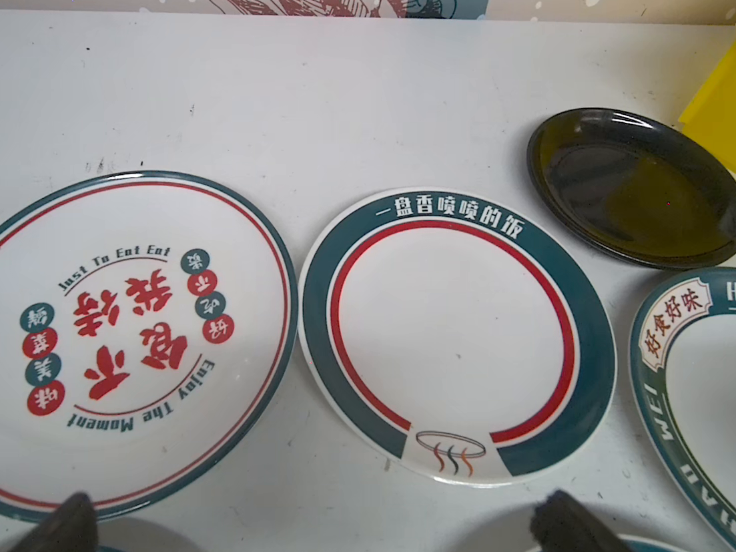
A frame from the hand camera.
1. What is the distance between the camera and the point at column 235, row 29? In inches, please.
around 17.1 in
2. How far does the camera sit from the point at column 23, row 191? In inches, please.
around 11.6 in
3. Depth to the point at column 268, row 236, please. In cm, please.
around 27.6 cm
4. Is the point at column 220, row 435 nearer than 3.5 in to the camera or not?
no
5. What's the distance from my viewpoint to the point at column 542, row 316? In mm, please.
around 296 mm
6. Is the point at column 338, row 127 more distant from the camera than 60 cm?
no
